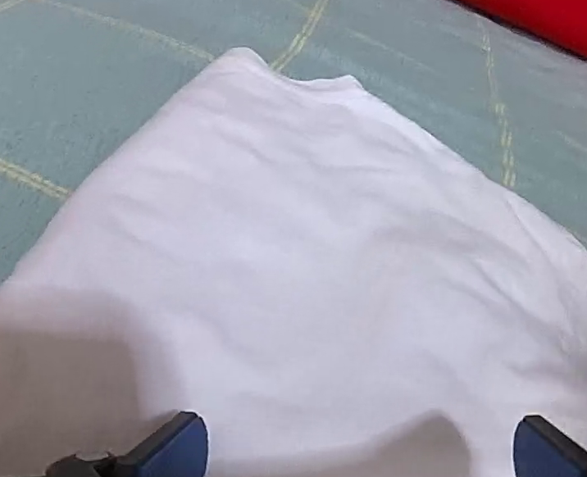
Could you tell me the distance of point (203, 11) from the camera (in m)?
0.386

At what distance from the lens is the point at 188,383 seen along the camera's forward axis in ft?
0.526

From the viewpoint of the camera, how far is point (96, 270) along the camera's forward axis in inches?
6.95

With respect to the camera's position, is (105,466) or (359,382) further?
(359,382)

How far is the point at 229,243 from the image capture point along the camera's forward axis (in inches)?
8.08

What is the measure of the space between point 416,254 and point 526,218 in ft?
0.249

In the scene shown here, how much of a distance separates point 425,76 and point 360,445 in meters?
0.320

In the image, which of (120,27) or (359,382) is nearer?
(359,382)

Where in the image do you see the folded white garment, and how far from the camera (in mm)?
(279, 285), 199 mm

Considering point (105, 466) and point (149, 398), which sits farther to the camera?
point (149, 398)

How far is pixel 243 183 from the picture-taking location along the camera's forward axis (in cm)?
23.2

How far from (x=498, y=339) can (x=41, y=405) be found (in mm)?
156

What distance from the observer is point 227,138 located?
249mm

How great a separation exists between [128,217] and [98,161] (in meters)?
0.059

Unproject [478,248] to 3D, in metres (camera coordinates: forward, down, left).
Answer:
(0.249, 0.004, -0.078)

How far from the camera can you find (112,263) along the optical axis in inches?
7.11

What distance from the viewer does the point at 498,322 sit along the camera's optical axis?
0.718 feet

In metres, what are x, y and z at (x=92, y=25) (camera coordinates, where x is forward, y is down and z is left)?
(0.331, -0.125, 0.121)
